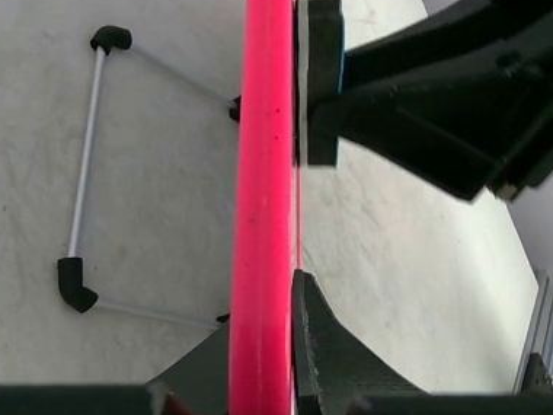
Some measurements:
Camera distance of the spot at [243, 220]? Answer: 7.1 cm.
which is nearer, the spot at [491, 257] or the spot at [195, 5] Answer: The spot at [195, 5].
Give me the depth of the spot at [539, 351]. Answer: 76.6 cm.
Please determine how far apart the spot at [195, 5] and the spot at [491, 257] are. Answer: 50.8 cm.
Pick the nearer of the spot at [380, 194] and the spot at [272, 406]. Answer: The spot at [272, 406].
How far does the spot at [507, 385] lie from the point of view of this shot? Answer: 64.8 cm.
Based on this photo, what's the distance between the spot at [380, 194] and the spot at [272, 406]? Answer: 47.2 cm.
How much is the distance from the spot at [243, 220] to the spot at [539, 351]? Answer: 80.9 cm.
